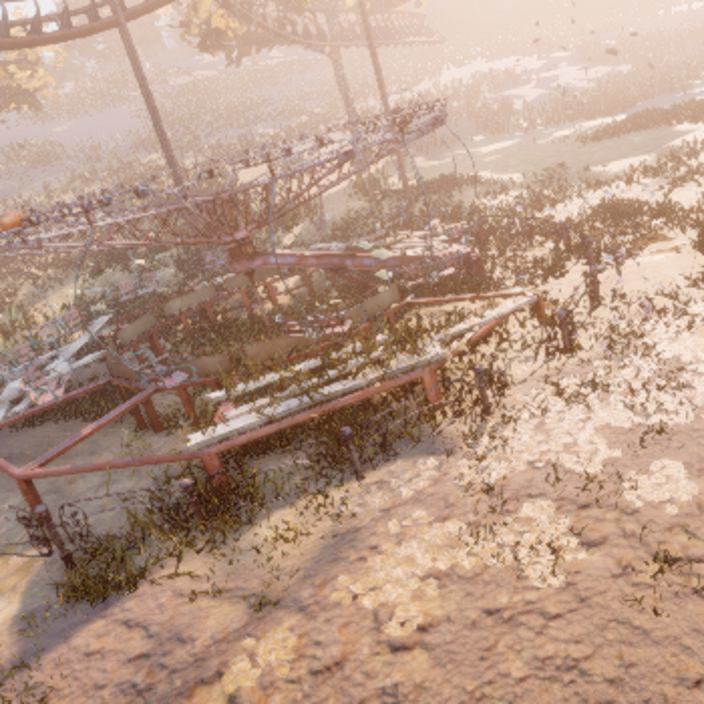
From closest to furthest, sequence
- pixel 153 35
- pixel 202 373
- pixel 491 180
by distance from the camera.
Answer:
pixel 202 373
pixel 491 180
pixel 153 35

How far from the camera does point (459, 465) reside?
7.80m

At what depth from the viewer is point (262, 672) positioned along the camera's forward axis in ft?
18.9

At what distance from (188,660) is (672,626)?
4316 mm

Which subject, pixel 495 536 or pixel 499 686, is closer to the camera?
pixel 499 686

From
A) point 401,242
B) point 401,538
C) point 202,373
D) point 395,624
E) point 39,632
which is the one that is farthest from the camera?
point 401,242

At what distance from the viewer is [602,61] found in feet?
152

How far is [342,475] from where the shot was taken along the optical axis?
8.14 m

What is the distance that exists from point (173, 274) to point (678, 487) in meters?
22.3

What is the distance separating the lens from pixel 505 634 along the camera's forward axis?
528 cm

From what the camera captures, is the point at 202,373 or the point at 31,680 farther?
the point at 202,373

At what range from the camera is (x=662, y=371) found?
8.41m

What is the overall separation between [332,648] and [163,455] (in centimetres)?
416

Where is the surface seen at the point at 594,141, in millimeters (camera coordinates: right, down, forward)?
(10062, -8671, 25579)

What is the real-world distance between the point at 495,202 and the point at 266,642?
17753 mm

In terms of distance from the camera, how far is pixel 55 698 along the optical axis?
633 centimetres

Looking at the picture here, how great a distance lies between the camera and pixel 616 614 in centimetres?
510

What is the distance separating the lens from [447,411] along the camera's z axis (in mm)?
9203

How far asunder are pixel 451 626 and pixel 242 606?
2.27 m

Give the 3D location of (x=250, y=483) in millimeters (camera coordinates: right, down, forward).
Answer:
(-1236, 1652, 8277)

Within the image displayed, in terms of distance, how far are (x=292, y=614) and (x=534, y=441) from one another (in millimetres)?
3430

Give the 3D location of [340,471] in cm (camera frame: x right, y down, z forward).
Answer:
(-10, 150, 814)

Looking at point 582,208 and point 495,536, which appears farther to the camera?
point 582,208
